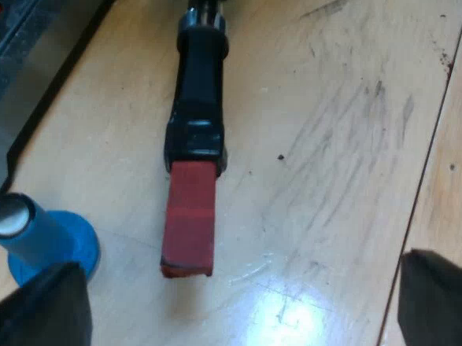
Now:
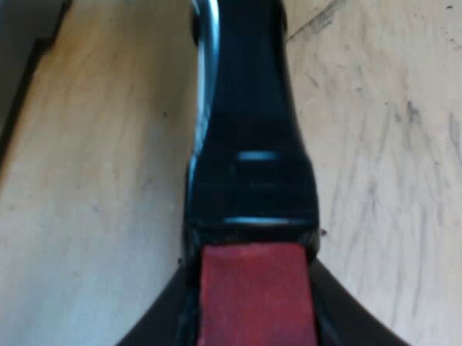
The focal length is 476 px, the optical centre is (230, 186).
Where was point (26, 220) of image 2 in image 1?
[82, 102]
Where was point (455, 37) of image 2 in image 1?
[438, 40]
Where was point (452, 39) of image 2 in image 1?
[434, 41]
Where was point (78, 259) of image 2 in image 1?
[109, 135]
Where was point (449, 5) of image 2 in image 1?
[443, 14]
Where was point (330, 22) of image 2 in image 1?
[341, 9]
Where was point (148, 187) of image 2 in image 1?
[168, 100]
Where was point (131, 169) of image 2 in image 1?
[159, 85]
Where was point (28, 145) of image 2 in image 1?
[95, 54]
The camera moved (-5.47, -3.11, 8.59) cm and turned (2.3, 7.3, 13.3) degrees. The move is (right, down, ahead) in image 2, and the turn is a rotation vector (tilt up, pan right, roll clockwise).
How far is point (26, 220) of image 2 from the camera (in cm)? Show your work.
Same point in image 1: (82, 102)
Lens distortion: small
With the camera's turn undone = (82, 102) rotated by (-2.3, -7.3, -13.3) degrees = (0, 163)
Disparity in y = 163 − 220 = -57 px
Pixels from centre = 163 − 186 = -23 px
Depth = (focal length × move down − pixels from centre × move ahead) / disparity = (476 × (-3.11) − (-23) × 8.59) / (-57) = (-1480.36 − (-197.57)) / (-57) = -1282.79 / (-57) = 22.5 cm
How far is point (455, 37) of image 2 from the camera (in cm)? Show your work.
Same point in image 1: (438, 40)
Lens distortion: small
With the camera's turn undone = (438, 40) rotated by (-2.3, -7.3, -13.3) degrees = (333, 31)
Disparity in x = 333 − 455 = -122 px
Pixels from centre = 333 − 230 = 103 px
Depth = (focal length × move right − pixels from centre × move ahead) / disparity = (476 × (-5.47) − 103 × 8.59) / (-122) = (-2603.72 − 884.77) / (-122) = -3488.49 / (-122) = 28.6 cm
